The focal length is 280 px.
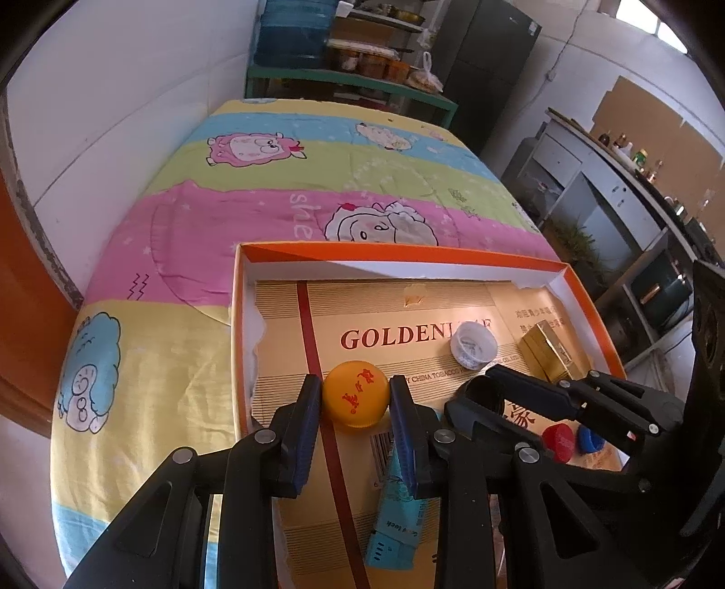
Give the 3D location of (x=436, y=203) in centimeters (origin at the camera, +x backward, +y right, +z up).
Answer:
(-27.4, 8.4, 11.4)

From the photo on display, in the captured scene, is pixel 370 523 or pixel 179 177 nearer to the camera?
pixel 370 523

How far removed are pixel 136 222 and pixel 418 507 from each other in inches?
10.62

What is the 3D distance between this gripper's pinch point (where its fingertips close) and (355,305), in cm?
5.4

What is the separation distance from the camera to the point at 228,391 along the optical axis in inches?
4.86

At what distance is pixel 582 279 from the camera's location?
962 mm

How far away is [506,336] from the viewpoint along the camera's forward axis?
0.609 feet

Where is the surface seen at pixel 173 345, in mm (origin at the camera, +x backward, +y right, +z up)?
(-126, -99, -19)

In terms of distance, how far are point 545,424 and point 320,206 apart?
24.2cm

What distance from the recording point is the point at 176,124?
245 mm

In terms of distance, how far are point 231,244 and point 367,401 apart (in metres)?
0.139

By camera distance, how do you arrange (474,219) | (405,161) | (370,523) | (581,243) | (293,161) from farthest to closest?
(581,243) → (405,161) → (474,219) → (293,161) → (370,523)

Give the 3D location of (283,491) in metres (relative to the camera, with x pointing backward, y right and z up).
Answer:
(-0.065, -0.021, -0.051)

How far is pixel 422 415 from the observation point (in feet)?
0.296

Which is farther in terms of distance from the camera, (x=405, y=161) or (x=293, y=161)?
(x=405, y=161)

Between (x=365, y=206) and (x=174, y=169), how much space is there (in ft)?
0.674

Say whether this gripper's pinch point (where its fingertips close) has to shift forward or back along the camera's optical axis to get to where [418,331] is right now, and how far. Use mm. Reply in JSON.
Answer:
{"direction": "forward", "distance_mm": 38}

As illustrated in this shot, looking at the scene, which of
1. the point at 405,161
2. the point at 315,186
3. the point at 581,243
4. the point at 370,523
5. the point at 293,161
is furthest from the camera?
the point at 581,243

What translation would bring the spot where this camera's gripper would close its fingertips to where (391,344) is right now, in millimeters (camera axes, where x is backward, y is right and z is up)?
(-28, 20, 16)

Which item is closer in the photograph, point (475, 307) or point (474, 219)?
point (475, 307)

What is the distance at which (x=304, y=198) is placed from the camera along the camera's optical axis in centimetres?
22.4

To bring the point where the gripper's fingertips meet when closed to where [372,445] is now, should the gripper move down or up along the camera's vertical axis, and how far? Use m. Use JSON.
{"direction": "down", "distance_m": 0.028}

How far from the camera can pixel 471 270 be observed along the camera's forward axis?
0.651 feet

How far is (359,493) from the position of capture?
4.21 inches

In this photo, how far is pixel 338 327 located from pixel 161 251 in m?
0.136

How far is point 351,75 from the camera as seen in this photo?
726 mm
